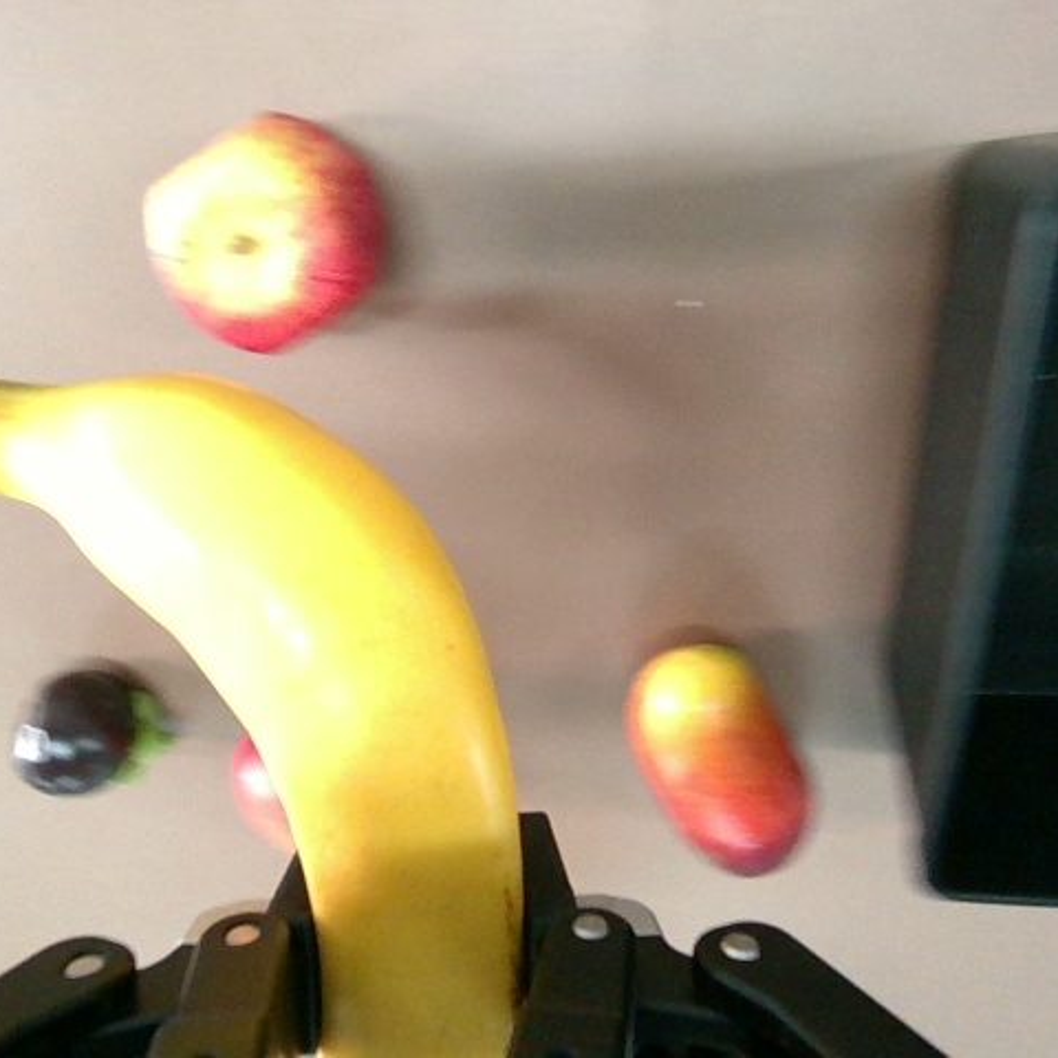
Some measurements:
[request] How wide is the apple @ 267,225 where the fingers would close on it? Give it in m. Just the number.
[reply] 0.077
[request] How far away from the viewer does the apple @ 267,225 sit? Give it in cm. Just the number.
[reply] 26.0
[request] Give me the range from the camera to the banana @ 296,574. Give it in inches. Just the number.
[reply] 4.4
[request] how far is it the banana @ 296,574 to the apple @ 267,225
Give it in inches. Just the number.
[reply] 7.2
